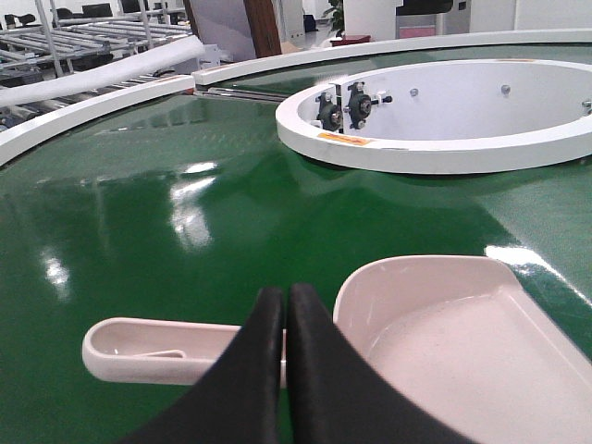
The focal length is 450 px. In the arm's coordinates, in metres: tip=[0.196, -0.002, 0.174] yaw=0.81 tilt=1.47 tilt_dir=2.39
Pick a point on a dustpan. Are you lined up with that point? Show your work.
Dustpan: at (463, 343)
Going straight down, the gripper lands: below the image
Gap right in the image ≈ 0.106 m
Gap up in the image ≈ 0.137 m
Image right, in the arm's axes = (cos(yaw), sin(yaw)) = (cos(0.81), sin(0.81)) = (0.689, 0.724)
Image up, in the arm's axes = (-sin(yaw), cos(yaw)) = (-0.724, 0.689)
Move = gap right × image right + gap up × image up = 0.106 × (0.689, 0.724) + 0.137 × (-0.724, 0.689) = (-0.026, 0.171) m
Goal = tip + move = (0.196, -0.002) + (-0.026, 0.171) = (0.170, 0.169) m
Length of the move = √((-0.026)² + 0.171²) = 0.173 m
Lined up (within 0.02 m)? 0.173 ≥ 0.02, so no
